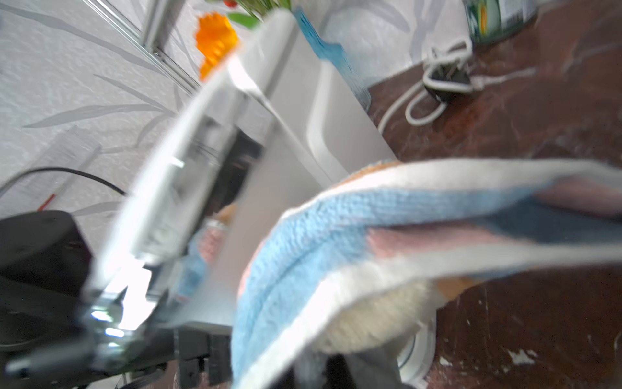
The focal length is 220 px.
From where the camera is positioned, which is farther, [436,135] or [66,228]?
[436,135]

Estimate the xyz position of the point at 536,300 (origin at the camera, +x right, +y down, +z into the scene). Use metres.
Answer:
(0.177, 0.074, 0.166)

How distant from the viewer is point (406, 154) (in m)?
0.318

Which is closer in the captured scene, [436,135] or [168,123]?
[436,135]

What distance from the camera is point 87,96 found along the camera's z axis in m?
0.557

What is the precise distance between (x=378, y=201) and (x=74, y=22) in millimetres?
866

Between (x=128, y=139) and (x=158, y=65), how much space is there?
23.0 cm

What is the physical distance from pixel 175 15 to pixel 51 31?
29.0cm

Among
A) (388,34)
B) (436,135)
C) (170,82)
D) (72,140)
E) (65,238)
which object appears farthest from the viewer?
(170,82)

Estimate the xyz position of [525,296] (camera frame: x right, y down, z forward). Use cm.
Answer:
(17.4, 7.3, 17.1)

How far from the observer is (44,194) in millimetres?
503

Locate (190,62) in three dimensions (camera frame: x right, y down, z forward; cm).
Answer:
(-33.5, -36.7, 64.3)

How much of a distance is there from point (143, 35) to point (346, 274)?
802 mm

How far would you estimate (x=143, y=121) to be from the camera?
0.636m

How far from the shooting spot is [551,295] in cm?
16.3

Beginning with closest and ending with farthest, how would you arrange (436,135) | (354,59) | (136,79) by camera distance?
(436,135), (354,59), (136,79)

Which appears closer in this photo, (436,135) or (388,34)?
(436,135)

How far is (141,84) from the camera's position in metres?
0.633

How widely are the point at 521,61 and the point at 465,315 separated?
297mm

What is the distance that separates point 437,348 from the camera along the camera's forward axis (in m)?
0.190

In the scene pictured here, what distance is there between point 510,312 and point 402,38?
1.420 ft

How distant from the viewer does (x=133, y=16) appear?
575mm

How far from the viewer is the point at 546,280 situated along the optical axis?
168 millimetres
